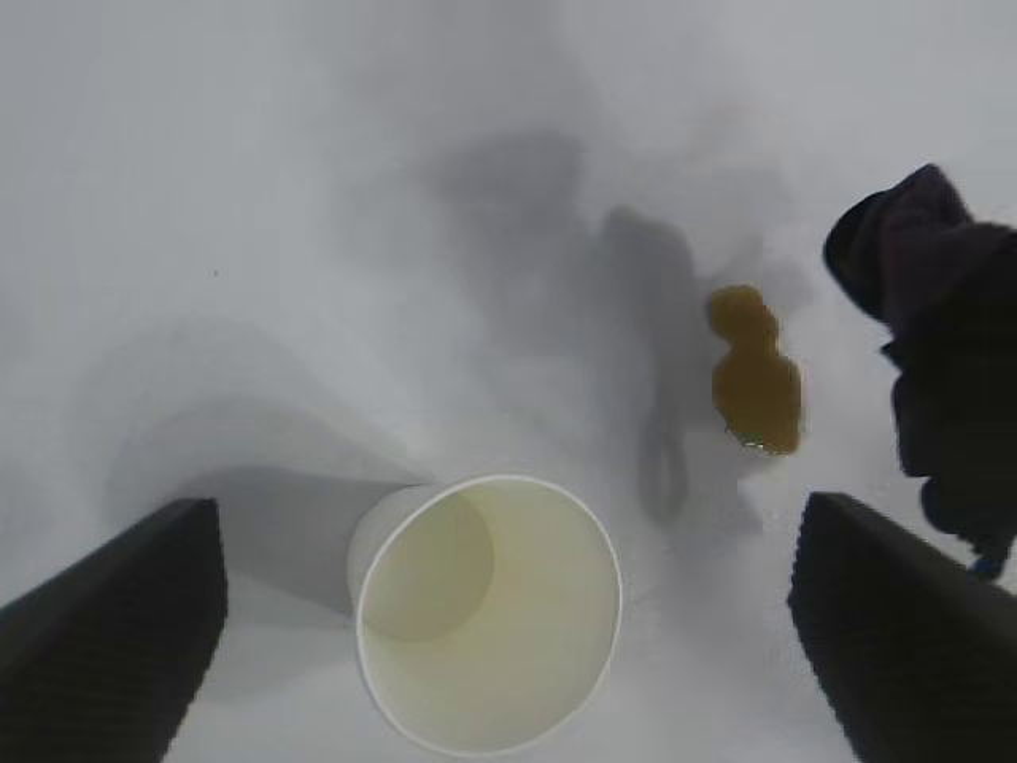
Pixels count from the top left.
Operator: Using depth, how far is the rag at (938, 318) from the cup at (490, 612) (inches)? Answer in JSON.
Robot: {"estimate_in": 6.2}
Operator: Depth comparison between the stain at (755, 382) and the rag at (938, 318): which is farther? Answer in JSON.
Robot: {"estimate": "stain"}
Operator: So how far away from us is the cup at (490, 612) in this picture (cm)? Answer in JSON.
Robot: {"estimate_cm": 26.6}
